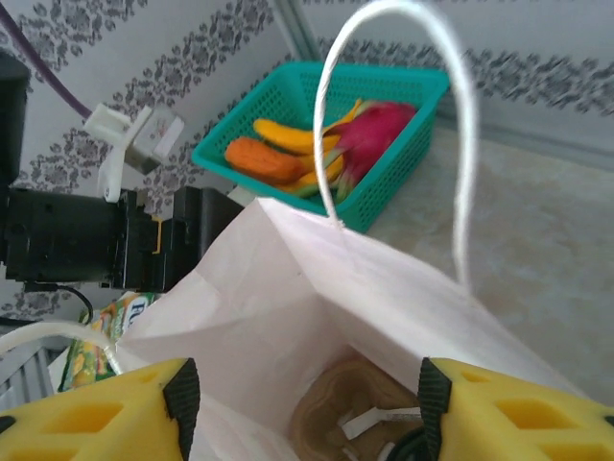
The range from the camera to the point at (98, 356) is 554 mm.
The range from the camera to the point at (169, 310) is 208 mm.
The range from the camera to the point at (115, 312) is 594 mm.
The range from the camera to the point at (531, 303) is 379 mm.
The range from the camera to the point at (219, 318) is 234 mm.
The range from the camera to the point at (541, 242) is 412 mm.
